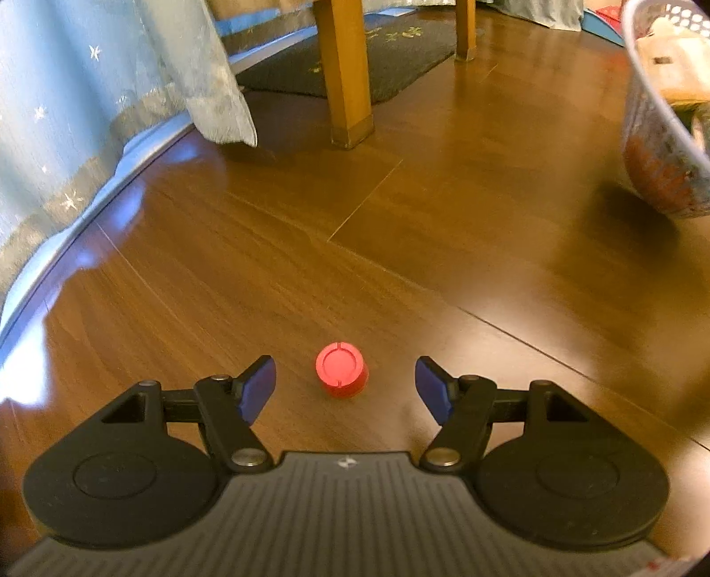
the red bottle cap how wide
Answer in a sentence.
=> My estimate is 33 mm.
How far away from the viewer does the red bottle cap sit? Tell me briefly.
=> Approximately 219 mm.
